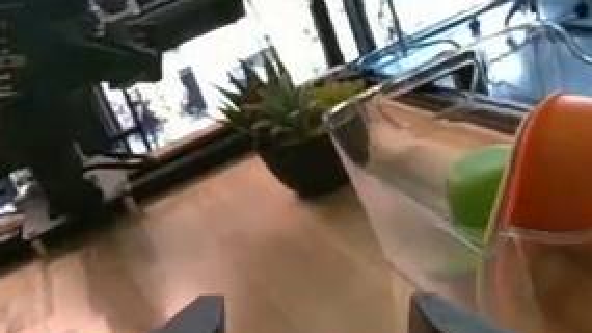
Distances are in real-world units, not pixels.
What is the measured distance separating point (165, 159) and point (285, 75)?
0.796 feet

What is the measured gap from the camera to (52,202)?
71.9 centimetres

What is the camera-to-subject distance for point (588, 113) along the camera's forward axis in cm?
37.1

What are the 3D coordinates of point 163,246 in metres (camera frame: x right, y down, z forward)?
(-0.123, 0.074, 0.615)

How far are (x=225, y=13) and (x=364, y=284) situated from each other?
2.606 ft

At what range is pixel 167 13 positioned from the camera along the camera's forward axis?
1.110 meters

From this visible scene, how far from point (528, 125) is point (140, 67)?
1.141 ft

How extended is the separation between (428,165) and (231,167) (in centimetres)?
24.7

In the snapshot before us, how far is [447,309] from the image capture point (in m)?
0.099

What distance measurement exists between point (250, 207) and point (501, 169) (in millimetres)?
263

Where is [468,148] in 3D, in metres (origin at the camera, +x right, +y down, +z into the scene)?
(0.146, -0.014, 0.583)

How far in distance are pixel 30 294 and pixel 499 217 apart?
1.464 ft

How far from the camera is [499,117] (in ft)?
1.973

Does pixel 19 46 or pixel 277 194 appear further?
pixel 277 194

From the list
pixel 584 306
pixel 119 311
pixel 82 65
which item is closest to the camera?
pixel 584 306

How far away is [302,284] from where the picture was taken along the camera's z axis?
0.473 meters

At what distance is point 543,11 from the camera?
3846mm

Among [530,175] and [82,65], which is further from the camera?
[82,65]

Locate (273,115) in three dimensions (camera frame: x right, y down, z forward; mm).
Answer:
(-20, -42, 565)

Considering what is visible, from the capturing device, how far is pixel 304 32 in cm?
338.5

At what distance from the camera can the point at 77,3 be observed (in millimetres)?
582

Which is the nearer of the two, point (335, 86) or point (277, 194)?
point (335, 86)

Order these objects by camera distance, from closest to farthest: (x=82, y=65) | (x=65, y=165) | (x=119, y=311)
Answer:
(x=119, y=311)
(x=82, y=65)
(x=65, y=165)
